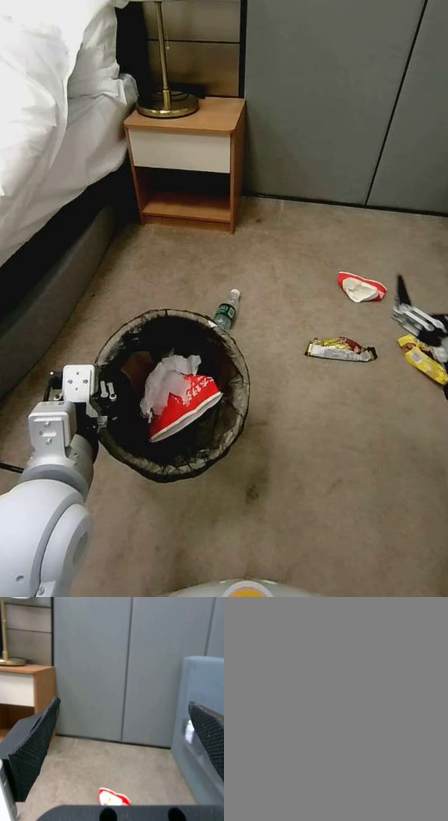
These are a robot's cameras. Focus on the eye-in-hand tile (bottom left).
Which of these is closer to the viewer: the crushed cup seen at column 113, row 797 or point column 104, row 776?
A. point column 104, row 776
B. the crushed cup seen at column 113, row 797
B.
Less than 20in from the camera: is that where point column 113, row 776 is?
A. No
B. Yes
A.
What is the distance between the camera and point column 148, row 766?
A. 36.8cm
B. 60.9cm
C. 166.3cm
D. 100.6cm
D.
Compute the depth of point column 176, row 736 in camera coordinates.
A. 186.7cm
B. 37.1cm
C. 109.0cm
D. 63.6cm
C.
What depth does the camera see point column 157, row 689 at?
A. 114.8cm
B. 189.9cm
A.
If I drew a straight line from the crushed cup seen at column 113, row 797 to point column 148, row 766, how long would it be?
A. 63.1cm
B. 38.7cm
B.
